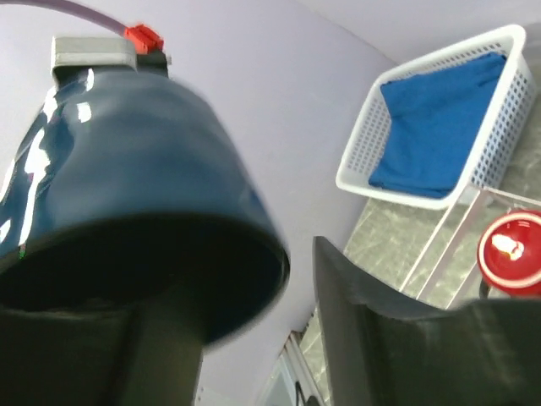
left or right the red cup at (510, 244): Right.
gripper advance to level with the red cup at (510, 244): 3 inches.
